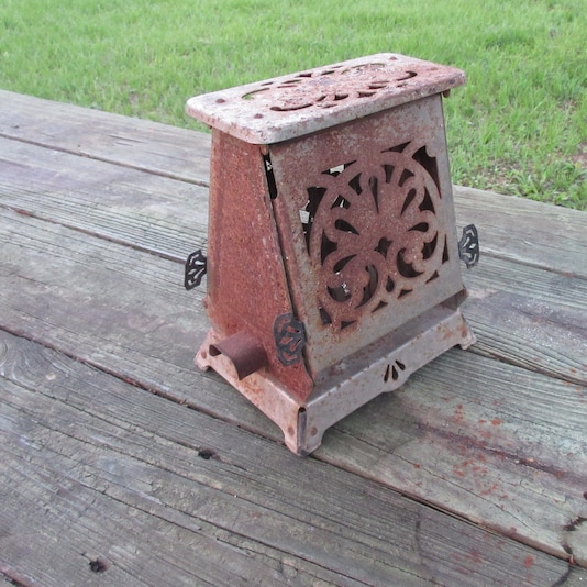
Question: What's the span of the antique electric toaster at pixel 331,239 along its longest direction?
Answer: About 0.201 metres

